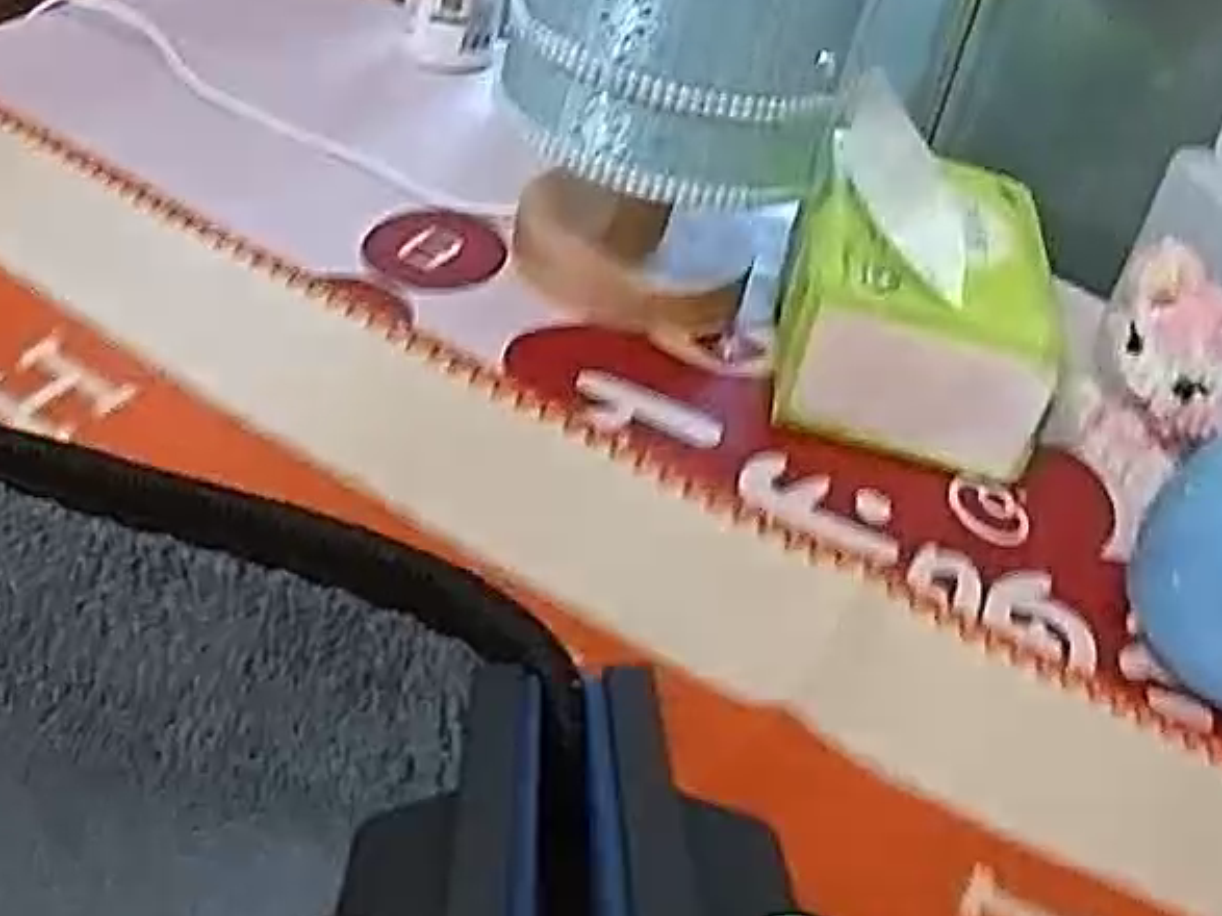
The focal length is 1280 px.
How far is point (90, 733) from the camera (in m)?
0.151
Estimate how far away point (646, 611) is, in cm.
37.9
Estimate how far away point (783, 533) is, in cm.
41.5
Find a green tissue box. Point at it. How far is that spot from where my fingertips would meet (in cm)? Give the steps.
Where the fingertips would meet: at (568, 715), depth ≈ 12.9 cm
Green tissue box: at (892, 367), depth ≈ 43.9 cm
Forward = object depth − fingertip depth = 43.9 − 12.9 = 31.0 cm
Right of the fingertips ≈ 11.7 cm
Down from the fingertips ≈ -3.6 cm
Straight-line distance = √(forward² + right² + down²) = √(31.0² + 11.7² + (-3.6)²) = 33.3 cm
